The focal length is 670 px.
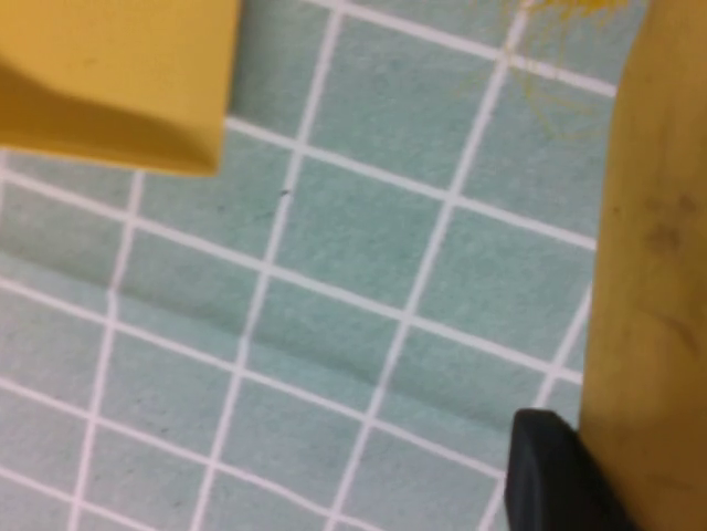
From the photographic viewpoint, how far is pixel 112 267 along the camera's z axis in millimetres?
223

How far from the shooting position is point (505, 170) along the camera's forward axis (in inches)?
7.38

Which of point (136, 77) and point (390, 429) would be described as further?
point (390, 429)

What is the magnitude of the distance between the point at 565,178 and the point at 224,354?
12.1 cm

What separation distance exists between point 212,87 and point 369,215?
5.9cm

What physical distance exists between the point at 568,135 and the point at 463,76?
0.032 metres

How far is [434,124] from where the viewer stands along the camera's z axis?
0.615 feet

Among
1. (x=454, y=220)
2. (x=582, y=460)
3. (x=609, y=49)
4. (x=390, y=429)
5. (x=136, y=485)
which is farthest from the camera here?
(x=136, y=485)

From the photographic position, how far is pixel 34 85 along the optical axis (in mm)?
204

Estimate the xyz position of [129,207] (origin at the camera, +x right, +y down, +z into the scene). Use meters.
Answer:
(-0.070, -0.023, 0.215)

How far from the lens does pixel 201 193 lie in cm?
20.8

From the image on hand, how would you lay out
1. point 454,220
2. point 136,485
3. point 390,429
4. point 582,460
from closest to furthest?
point 582,460 → point 454,220 → point 390,429 → point 136,485

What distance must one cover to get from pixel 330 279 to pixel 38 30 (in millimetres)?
114

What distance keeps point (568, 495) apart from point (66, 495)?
0.226 m

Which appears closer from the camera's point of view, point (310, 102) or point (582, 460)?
point (582, 460)

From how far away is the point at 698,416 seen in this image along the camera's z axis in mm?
80

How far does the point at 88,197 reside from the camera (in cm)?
21.7

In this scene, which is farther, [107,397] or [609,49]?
[107,397]

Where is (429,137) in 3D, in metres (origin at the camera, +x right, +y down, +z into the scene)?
(0.022, -0.040, 0.189)

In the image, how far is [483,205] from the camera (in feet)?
0.629

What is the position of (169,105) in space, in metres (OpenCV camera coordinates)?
(-0.054, -0.052, 0.200)

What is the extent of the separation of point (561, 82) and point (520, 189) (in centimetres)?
3.0

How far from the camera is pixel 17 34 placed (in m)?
0.201
